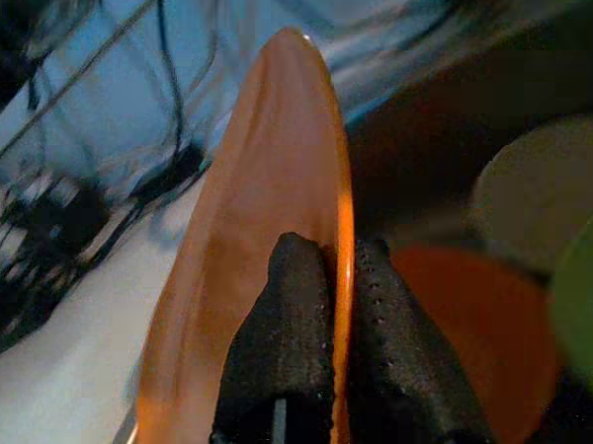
Q: Depth to the pale bowl near column 539, row 185, please. Answer in metres. No need to be exact. Return JSON.
A: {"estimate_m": 0.35}
Q: is the spot at pixel column 429, row 12 further away than 0.17 m from cam
Return JSON.
A: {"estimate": true}
Q: How much deeper does the spot at pixel column 100, row 416 sit in the image than the spot at pixel column 274, row 75 (metres)? No need to be exact. Return JSON.
A: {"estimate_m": 0.14}
Q: Okay, how far behind the spot at pixel column 40, row 82 does the spot at pixel column 17, row 205 sit (metres)? No need to be exact. Return JSON.
A: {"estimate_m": 0.09}
Q: What's the range from the camera to the spot at pixel column 131, row 55 (metres)? No need to be exact. Return JSON.
A: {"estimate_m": 0.51}
